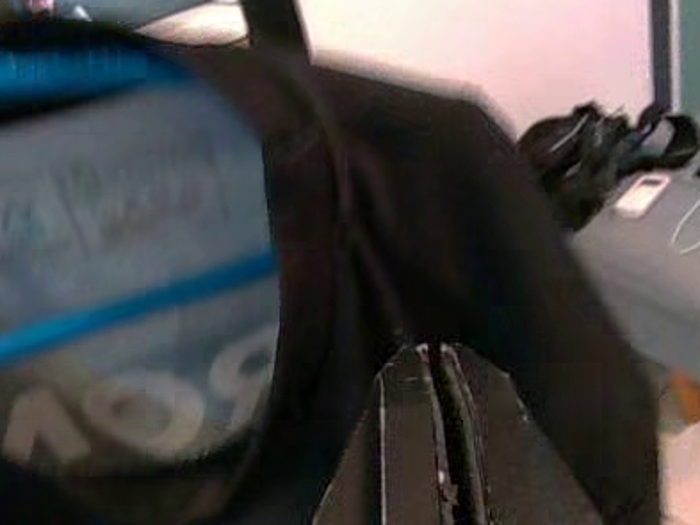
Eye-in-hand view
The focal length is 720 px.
Question: I'm checking: the surface at x=323, y=246 further than 2 in from the camera? True or false?
Answer: true

Question: Distance of the surface at x=385, y=474 from the lens, in inches? Number only.
Answer: 3.1

Question: Give the 3D distance separating the surface at x=385, y=474 and the surface at x=77, y=114. Measure in inches. Number only.
Answer: 4.7

Question: In this picture, how far from the camera is the surface at x=341, y=219, in inches? Number only.
Answer: 5.7

Question: What's the depth of the surface at x=77, y=114 in this frame, in inches? Number only.
Answer: 6.4

Question: What is the depth value of the surface at x=56, y=429, in inches? Number only.
Answer: 7.0

